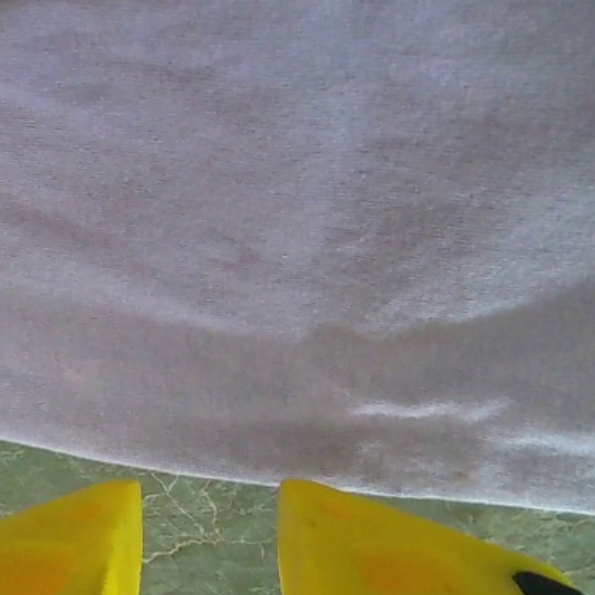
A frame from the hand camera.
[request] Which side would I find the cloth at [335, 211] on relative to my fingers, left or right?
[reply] My answer: right.
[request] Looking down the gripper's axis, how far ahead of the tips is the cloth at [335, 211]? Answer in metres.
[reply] Close to 0.026m.
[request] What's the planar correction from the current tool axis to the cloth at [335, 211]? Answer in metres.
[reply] Move the gripper 0.020m to the right and 0.039m up.
